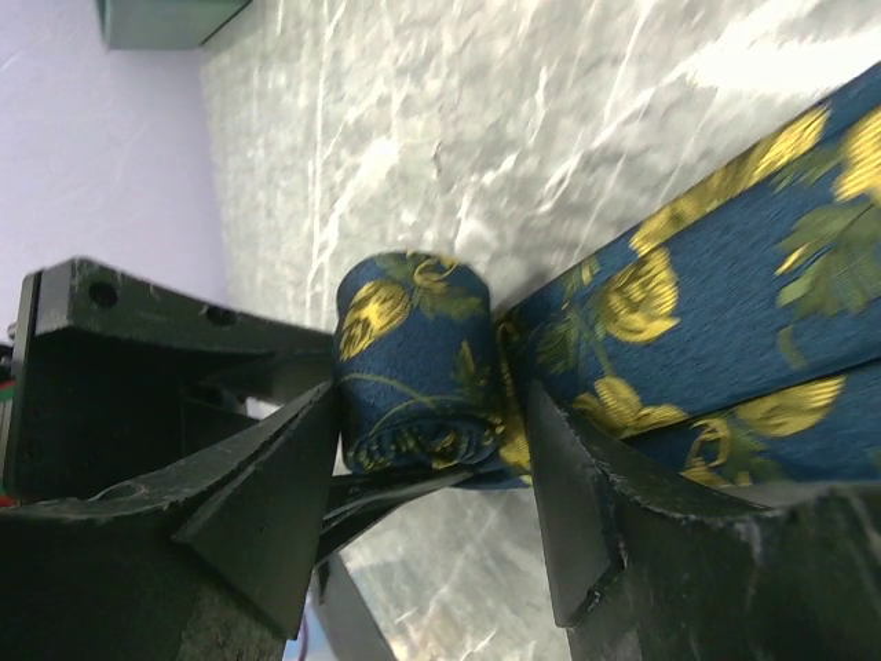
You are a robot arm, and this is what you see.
distance between the small roll seen at column 417, row 378 and the fabric seen at column 713, row 338 ... 3 inches.
